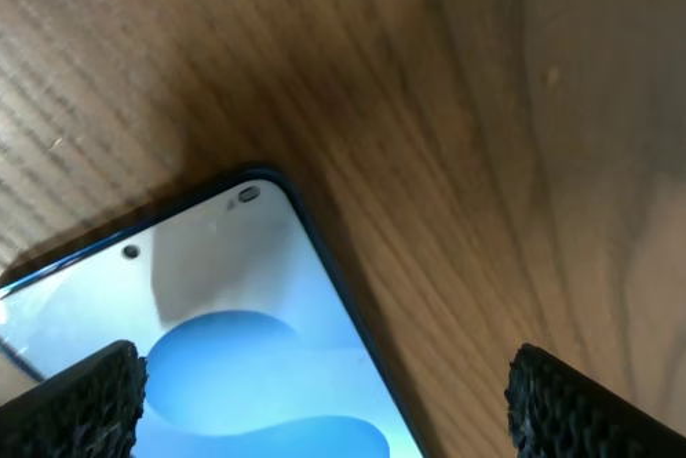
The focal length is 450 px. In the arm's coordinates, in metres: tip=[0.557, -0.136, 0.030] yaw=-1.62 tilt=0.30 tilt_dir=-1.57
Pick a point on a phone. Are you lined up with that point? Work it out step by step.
Phone: pixel (211, 286)
Spot straight below the gripper: (295, 295)
Offset right in the image ~ -0.020 m
Offset up in the image ~ 0.006 m
Image right, in the arm's axes = (cos(yaw), sin(yaw)) = (cos(-1.62), sin(-1.62)) = (-0.049, -0.999)
Image up, in the arm's axes = (-sin(yaw), cos(yaw)) = (0.999, -0.049)
Move = offset right * image right + offset up * image up = -0.020 * (-0.049, -0.999) + 0.006 * (0.999, -0.049) = (0.007, 0.020) m
Target = tip + move = (0.557, -0.136) + (0.007, 0.020) = (0.564, -0.116) m
Length of the move = sqrt(0.007**2 + 0.020**2) = 0.021 m
Lined up (within 0.02 m)? 0.021 >= 0.02, so no
